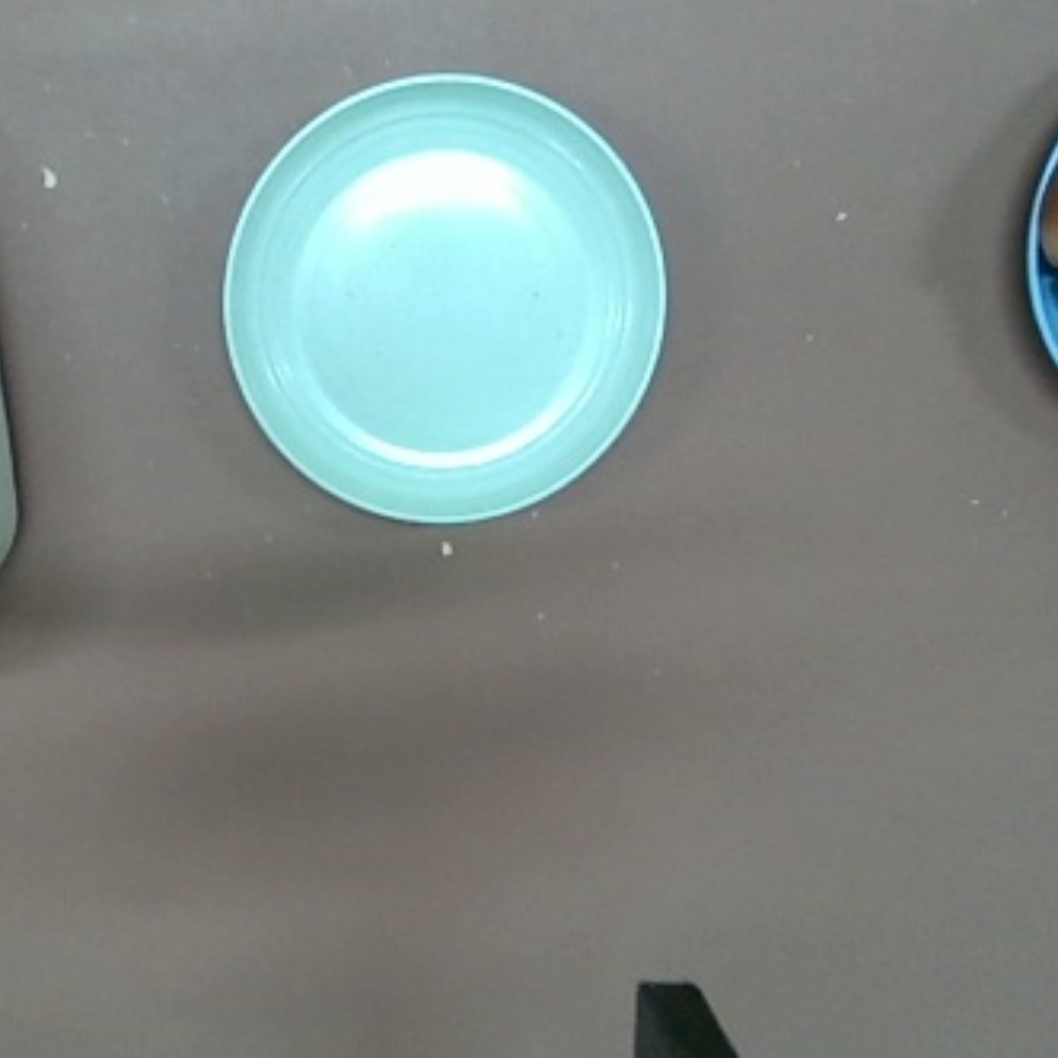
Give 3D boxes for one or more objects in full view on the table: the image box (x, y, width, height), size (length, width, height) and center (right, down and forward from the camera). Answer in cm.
blue plate: [223, 76, 443, 447]; [19.4, 19.3, 2.1]; [-4.0, -10.2, 56.9] cm

